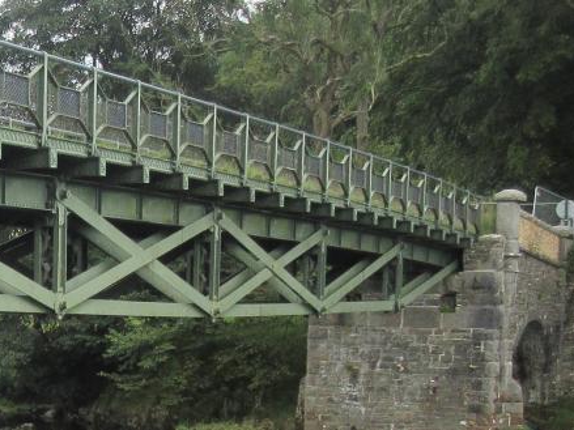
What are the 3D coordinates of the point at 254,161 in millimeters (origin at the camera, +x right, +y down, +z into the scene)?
(-437, -714, 16789)

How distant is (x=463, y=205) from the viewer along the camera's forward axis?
24165mm

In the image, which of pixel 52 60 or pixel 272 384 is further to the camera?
pixel 272 384

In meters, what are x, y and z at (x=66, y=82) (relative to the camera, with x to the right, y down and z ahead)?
(-4.14, -2.49, 23.39)

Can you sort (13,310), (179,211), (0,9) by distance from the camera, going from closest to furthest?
1. (13,310)
2. (179,211)
3. (0,9)

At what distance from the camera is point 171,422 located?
30234 mm

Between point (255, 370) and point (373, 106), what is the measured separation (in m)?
11.4

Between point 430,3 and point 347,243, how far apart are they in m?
16.1

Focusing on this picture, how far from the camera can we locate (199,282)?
16249mm

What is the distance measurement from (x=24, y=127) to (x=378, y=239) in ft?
33.5

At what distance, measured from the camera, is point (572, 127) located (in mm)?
34737

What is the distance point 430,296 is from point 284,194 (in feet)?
23.4

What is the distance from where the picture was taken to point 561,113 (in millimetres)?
34901

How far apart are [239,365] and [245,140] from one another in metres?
13.1

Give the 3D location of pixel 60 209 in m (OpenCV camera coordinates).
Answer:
(-2.41, -0.06, 13.27)

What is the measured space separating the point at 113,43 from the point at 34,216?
34.5 meters

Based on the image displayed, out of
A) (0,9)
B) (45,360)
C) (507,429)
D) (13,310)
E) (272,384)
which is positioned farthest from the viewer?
(0,9)

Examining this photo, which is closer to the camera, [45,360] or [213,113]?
[213,113]

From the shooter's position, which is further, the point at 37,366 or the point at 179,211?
the point at 37,366

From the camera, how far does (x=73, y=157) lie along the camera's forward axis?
1318cm

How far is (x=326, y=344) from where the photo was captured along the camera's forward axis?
24160 millimetres

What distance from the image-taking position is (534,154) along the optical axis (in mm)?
34028

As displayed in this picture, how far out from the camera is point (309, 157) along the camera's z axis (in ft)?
61.7
